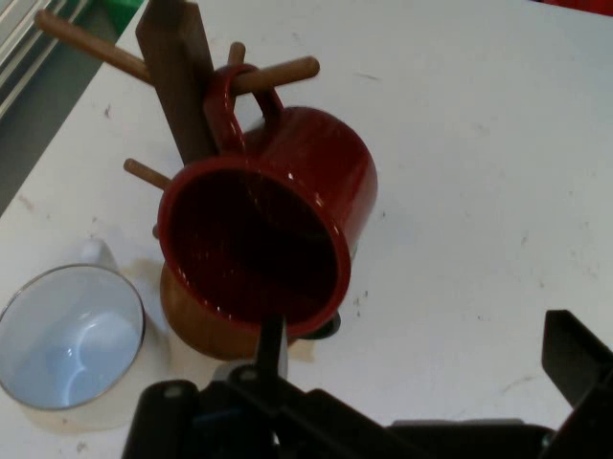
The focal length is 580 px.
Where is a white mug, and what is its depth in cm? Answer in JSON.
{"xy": [81, 346], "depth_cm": 50.8}
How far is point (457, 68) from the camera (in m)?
0.650
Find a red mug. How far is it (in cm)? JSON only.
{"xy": [262, 220], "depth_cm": 35.9}
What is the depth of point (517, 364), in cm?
48.6
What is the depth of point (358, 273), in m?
0.533
